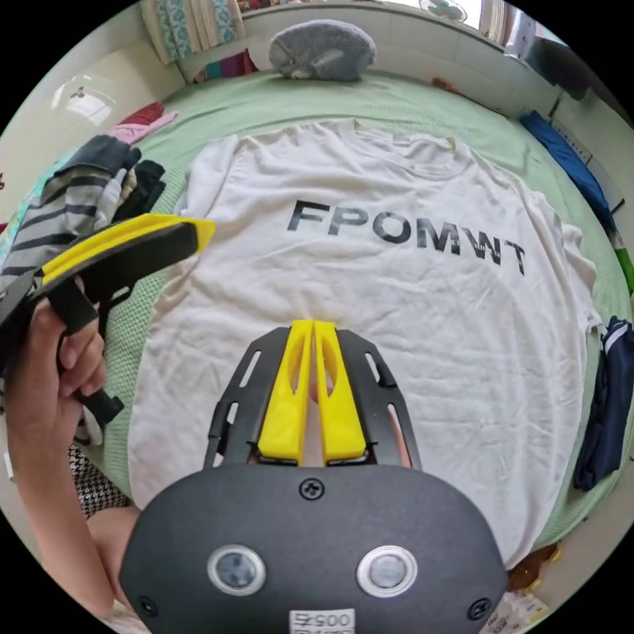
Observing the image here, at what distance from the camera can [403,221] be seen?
0.629ft

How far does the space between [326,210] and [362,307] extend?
0.11 meters

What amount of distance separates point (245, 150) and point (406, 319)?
31.8 centimetres

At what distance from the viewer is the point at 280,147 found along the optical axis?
247 mm

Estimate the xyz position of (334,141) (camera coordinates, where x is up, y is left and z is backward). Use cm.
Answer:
(25.5, -2.4, -24.2)

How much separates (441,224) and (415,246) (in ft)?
0.16

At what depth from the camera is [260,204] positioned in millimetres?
209

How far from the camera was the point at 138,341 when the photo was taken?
0.18 m

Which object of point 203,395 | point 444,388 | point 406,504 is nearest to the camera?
point 406,504

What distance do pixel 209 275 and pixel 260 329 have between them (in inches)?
3.09

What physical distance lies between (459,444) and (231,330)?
21.7 centimetres

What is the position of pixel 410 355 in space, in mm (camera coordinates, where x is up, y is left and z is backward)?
(-30, -74, -153)

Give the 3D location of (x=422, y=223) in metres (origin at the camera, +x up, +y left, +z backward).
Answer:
(0.098, -0.108, -0.189)

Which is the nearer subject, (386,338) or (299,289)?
(386,338)

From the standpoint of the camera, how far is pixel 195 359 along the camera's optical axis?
0.559 ft

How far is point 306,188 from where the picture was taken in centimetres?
21.4

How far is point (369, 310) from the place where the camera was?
0.552 ft

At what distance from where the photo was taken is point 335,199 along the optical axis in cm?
20.7

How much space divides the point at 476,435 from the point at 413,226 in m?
0.20

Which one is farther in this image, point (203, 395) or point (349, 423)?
point (203, 395)

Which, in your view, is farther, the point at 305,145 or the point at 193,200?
the point at 305,145

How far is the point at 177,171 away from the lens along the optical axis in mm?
260

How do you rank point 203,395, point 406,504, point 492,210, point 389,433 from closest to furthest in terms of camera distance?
point 406,504, point 389,433, point 203,395, point 492,210
